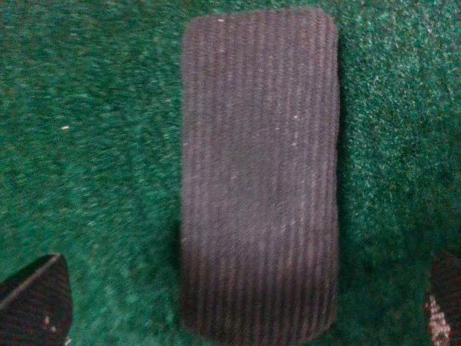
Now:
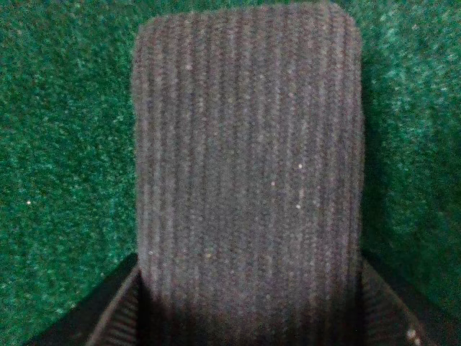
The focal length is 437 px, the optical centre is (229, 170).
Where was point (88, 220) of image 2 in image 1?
[117, 145]
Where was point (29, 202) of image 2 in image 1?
[64, 128]
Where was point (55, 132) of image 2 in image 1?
[86, 65]
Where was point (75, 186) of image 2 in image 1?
[104, 114]
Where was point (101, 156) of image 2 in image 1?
[128, 88]
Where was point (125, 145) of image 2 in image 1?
[149, 79]
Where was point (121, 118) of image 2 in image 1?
[145, 54]
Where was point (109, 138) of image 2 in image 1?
[135, 71]
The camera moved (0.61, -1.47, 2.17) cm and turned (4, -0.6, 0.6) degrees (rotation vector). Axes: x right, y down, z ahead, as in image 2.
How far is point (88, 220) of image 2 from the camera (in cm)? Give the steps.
In image 1: (117, 145)
Lens distortion: small
Without the rotation = (117, 145) rotated by (-4, 0.6, -0.6) degrees = (122, 177)
Shift in y = 177 - 220 = -43 px
Pixels from centre = 177 - 170 = 7 px
Depth = (focal length * move down - pixels from centre * move ahead) / shift = (437 * (-1.47) - 7 * 2.17) / (-43) = (-642.39 - 15.19) / (-43) = -657.58 / (-43) = 15.3 cm
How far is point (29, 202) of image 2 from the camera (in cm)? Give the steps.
In image 1: (64, 128)
Lens distortion: small
Without the rotation = (64, 128) rotated by (-4, 0.6, -0.6) degrees = (70, 160)
Shift in y = 160 - 202 = -42 px
Pixels from centre = 160 - 170 = -10 px
Depth = (focal length * move down - pixels from centre * move ahead) / shift = (437 * (-1.47) - (-10) * 2.17) / (-42) = (-642.39 - (-21.7)) / (-42) = -620.69 / (-42) = 14.8 cm
